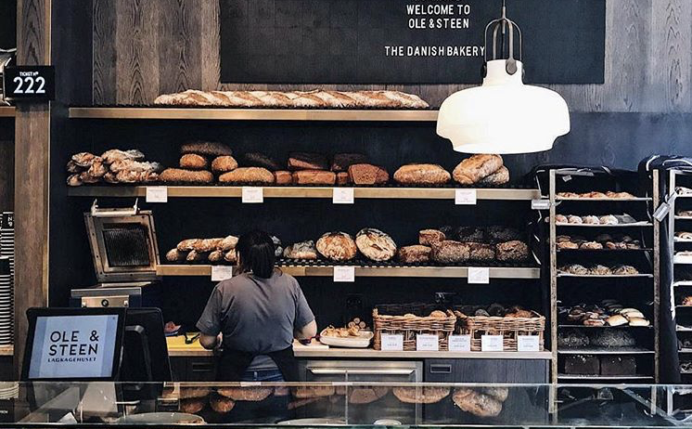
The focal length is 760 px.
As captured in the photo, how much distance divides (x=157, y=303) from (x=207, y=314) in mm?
898

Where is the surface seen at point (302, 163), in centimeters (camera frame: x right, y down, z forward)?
(-24, -28, 414)

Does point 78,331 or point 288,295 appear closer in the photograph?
point 78,331

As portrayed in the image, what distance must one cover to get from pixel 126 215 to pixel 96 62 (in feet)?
3.47

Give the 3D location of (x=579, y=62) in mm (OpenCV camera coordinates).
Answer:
(1361, -885, 4410)

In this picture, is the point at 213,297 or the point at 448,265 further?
the point at 448,265

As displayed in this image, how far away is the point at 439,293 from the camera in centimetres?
419

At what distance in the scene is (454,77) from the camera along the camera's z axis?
4.41m

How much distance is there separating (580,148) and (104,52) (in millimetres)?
2844

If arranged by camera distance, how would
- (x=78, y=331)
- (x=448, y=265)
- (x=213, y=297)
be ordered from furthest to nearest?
(x=448, y=265)
(x=213, y=297)
(x=78, y=331)

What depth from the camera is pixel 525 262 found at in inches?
159

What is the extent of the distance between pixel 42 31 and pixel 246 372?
2009mm

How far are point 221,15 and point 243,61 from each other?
0.30 m

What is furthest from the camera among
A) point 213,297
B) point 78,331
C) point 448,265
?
point 448,265

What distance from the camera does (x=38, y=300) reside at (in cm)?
382

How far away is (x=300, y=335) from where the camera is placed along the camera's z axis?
3.54 metres

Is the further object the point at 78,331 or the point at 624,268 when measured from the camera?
the point at 624,268

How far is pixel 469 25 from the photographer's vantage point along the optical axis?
4406 millimetres

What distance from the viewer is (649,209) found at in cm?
392

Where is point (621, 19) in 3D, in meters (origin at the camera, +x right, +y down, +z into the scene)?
(1.61, -1.15, 4.43)

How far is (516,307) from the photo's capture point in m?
4.09

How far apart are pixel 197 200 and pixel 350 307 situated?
1.09 m

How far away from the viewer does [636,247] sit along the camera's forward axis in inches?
154
